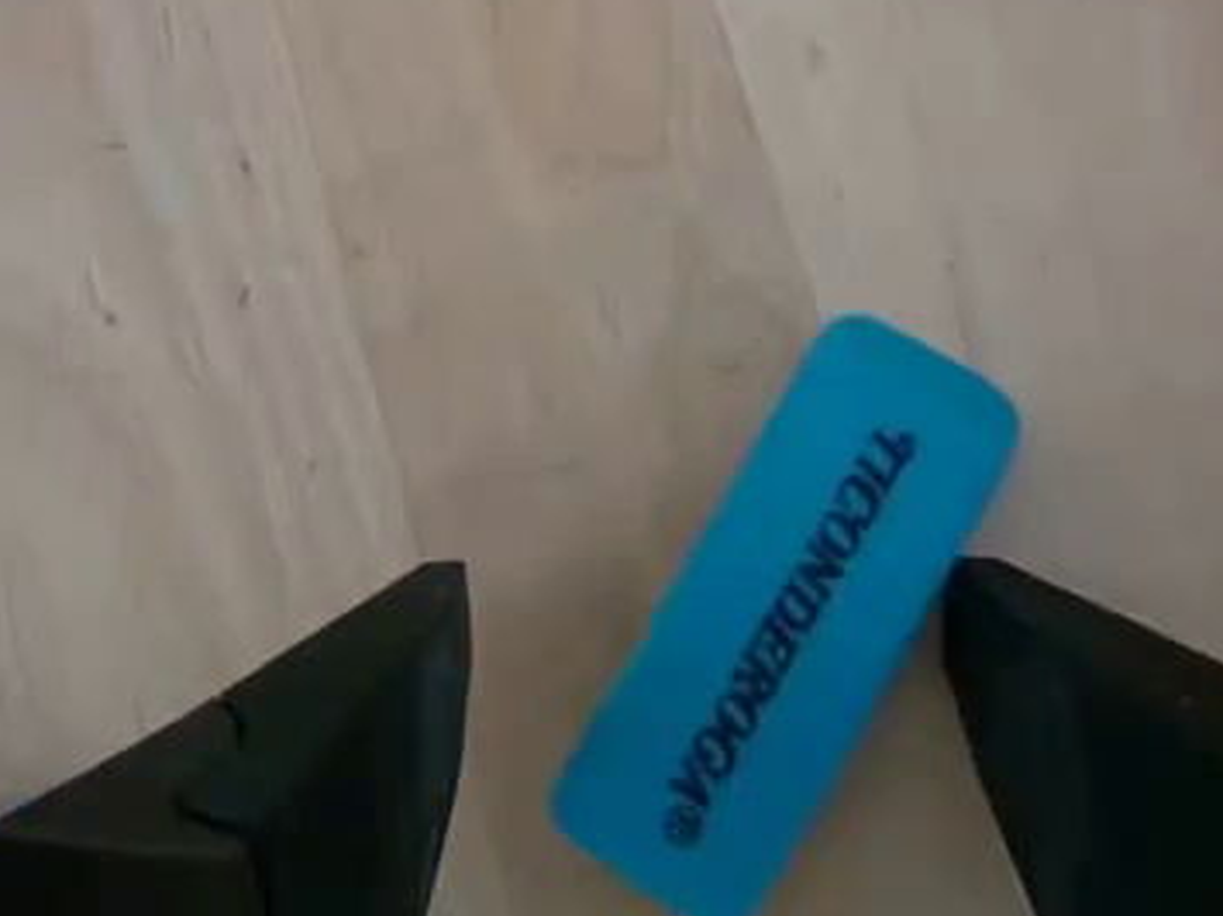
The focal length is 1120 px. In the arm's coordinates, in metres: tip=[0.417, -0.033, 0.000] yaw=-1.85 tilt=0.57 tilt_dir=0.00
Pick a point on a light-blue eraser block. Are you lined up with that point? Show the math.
Light-blue eraser block: at (701, 779)
Going straight down, the gripper lands at: (709, 602)
Offset right in the image: about -0.001 m
Offset up in the image: about -0.016 m
Image right, in the arm's axes = (cos(yaw), sin(yaw)) = (cos(-1.85), sin(-1.85)) = (-0.276, -0.961)
Image up, in the arm's axes = (-sin(yaw), cos(yaw)) = (0.961, -0.276)
Move = offset right * image right + offset up * image up = -0.001 * (-0.276, -0.961) + (-0.016) * (0.961, -0.276) = (-0.015, 0.005) m
New position = tip + move = (0.417, -0.033) + (-0.015, 0.005) = (0.402, -0.028) m
Length of the move = sqrt((-0.015)^2 + 0.005^2) = 0.016 m
Lined up (within 0.02 m)? 0.016 < 0.02, so yes
